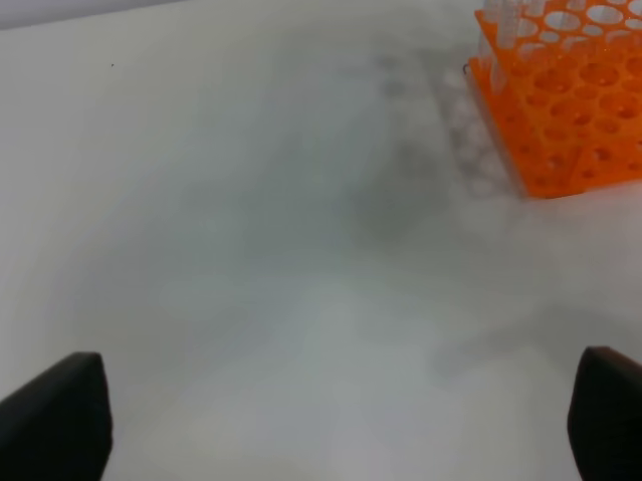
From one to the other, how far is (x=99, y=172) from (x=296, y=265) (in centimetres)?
19.7

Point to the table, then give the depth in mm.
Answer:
[251, 250], 451 mm

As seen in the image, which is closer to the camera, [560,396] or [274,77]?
[560,396]

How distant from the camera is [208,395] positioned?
0.384m

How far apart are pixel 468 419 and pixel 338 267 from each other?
0.444 feet

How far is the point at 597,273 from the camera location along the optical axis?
1.372 ft

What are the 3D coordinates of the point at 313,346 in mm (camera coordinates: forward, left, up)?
(400, 5, -70)

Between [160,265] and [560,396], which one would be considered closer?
[560,396]

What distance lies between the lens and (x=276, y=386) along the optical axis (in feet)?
1.262

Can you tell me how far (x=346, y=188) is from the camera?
19.04 inches

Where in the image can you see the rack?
(566, 110)

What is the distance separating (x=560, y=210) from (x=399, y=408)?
0.197 m

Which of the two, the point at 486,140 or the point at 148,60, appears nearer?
the point at 486,140

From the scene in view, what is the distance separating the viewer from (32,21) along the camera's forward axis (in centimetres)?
67.3

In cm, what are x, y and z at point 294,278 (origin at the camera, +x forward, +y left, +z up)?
(43.4, 1.9, -2.7)

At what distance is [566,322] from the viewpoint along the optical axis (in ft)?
1.304

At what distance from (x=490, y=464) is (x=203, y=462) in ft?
0.538

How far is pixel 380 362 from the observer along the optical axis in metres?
0.390

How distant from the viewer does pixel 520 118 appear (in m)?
0.470
